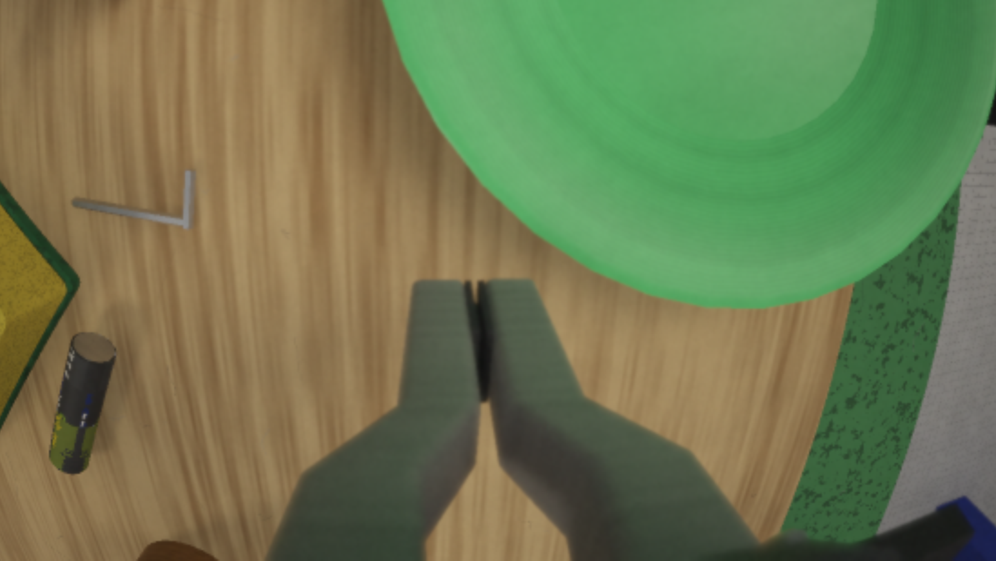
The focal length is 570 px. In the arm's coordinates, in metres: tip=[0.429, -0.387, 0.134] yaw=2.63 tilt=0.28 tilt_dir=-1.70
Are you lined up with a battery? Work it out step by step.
Battery: pixel (80, 400)
Spot straight below the gripper: (473, 257)
Offset right in the picture ≈ -0.110 m
Offset up in the picture ≈ -0.042 m
Picture right, in the arm's axes = (cos(yaw), sin(yaw)) = (cos(2.63), sin(2.63)) = (-0.872, 0.490)
Picture up, in the arm's axes = (-sin(yaw), cos(yaw)) = (-0.490, -0.872)
Move = offset right · picture right + offset up · picture up = -0.110 · (-0.872, 0.490) + (-0.042) · (-0.490, -0.872) = (0.117, -0.017) m
New position = tip + move = (0.429, -0.387) + (0.117, -0.017) = (0.546, -0.404) m
Distance to move = √(0.117² + (-0.017)²) = 0.118 m
Lined up (within 0.02 m)? 0.118 ≥ 0.02, so no
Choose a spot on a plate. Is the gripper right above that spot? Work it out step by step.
Plate: pixel (704, 80)
Spot straight below the gripper: (473, 257)
Offset right in the picture ≈ 0.053 m
Offset up in the picture ≈ 0.042 m
Picture right, in the arm's axes = (cos(yaw), sin(yaw)) = (cos(2.63), sin(2.63)) = (-0.872, 0.490)
Picture up, in the arm's axes = (-sin(yaw), cos(yaw)) = (-0.490, -0.872)
Move = offset right · picture right + offset up · picture up = 0.053 · (-0.872, 0.490) + 0.042 · (-0.490, -0.872) = (-0.067, -0.011) m
New position = tip + move = (0.429, -0.387) + (-0.067, -0.011) = (0.362, -0.398) m
Distance to move = √((-0.067)² + (-0.011)²) = 0.068 m
Lined up (within 0.02 m)? 0.068 ≥ 0.02, so no
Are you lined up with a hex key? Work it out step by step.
Hex key: pixel (146, 213)
Spot straight below the gripper: (473, 257)
Offset right in the picture ≈ -0.084 m
Offset up in the picture ≈ 0.010 m
Picture right, in the arm's axes = (cos(yaw), sin(yaw)) = (cos(2.63), sin(2.63)) = (-0.872, 0.490)
Picture up, in the arm's axes = (-sin(yaw), cos(yaw)) = (-0.490, -0.872)
Move = offset right · picture right + offset up · picture up = -0.084 · (-0.872, 0.490) + 0.010 · (-0.490, -0.872) = (0.068, -0.050) m
New position = tip + move = (0.429, -0.387) + (0.068, -0.050) = (0.497, -0.437) m
Distance to move = √(0.068² + (-0.050)²) = 0.084 m
Lined up (within 0.02 m)? 0.084 ≥ 0.02, so no
